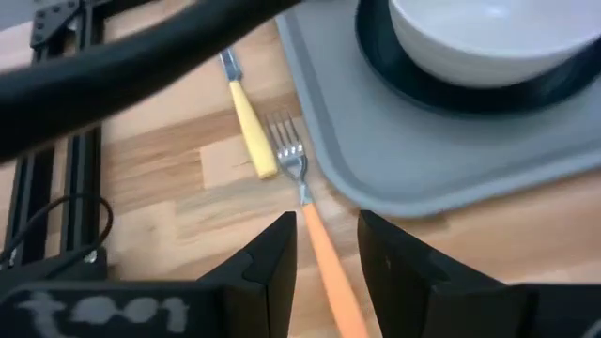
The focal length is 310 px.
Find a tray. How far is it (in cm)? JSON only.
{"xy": [416, 162], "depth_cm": 24.9}
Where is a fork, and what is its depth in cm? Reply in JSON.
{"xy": [286, 142], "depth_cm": 27.9}
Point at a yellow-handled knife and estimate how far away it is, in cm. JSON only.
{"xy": [254, 132], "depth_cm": 27.9}
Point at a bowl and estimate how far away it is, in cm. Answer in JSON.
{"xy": [503, 40], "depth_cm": 26.5}
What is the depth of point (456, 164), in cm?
24.3
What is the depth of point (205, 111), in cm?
30.7
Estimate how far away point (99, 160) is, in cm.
30.7
